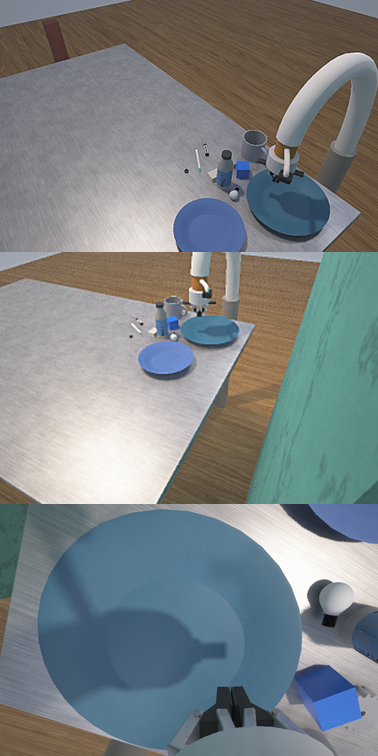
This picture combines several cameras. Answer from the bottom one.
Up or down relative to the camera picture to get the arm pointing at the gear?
down
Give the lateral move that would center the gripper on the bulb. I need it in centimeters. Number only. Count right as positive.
+9.8
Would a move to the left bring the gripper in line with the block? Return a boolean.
False
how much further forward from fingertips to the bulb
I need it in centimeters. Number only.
5.4
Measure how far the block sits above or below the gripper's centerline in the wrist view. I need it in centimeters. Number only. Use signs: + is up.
-3.3
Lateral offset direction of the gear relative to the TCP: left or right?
right
